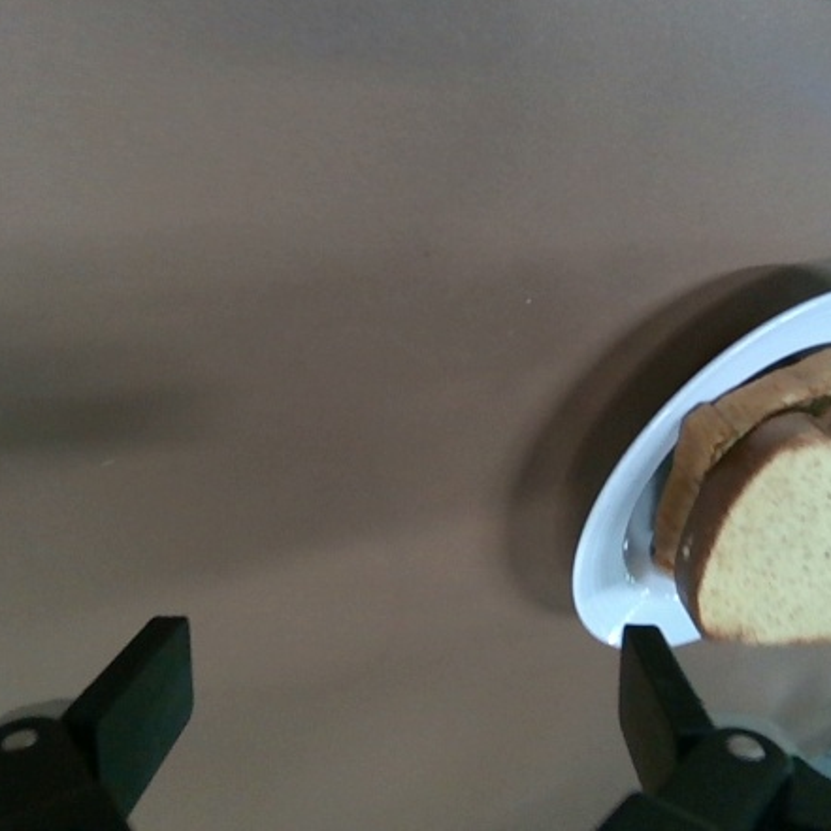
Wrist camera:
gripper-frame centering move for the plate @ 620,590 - Right: 91mm, down: 51mm.
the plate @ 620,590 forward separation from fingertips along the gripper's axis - 181mm.
